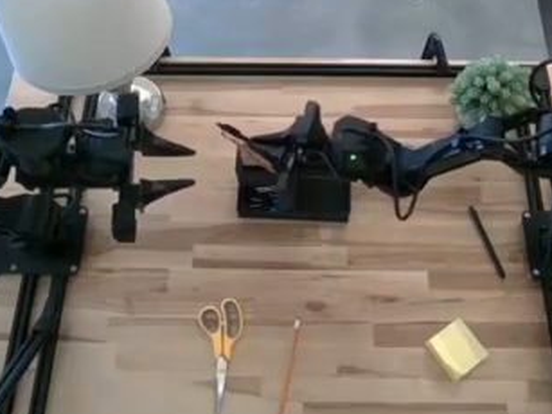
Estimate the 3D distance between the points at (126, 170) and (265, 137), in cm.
29.9
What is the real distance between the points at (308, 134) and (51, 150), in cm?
37.9
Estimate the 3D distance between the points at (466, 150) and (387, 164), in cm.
16.0
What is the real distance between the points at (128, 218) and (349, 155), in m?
0.332
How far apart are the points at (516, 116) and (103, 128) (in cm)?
52.0
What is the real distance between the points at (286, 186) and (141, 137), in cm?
24.8
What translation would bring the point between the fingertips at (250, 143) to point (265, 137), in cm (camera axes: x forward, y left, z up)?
-0.9, -2.5, 0.9
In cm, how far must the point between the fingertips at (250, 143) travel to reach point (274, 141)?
4.1
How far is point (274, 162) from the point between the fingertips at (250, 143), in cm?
5.4
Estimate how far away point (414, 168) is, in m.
0.851
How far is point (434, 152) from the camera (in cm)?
82.5
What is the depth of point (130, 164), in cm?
73.6
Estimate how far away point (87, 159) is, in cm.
70.0
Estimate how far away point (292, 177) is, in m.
0.900
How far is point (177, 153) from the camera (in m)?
0.762
